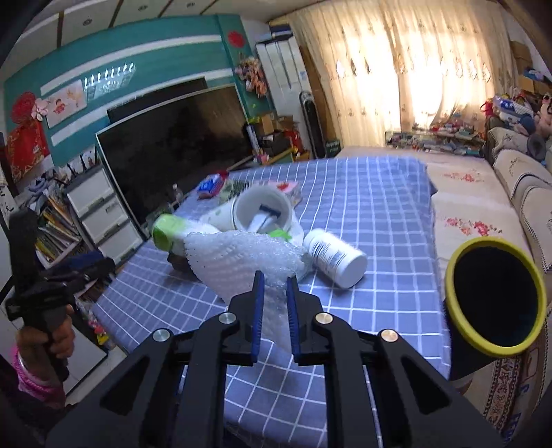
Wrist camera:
(1) Hey, how wide's the white pill bottle? Answer in metres.
Solution: 0.044
(2) Tell me the distance from the camera to the white pill bottle. Answer in metres.
Solution: 0.230
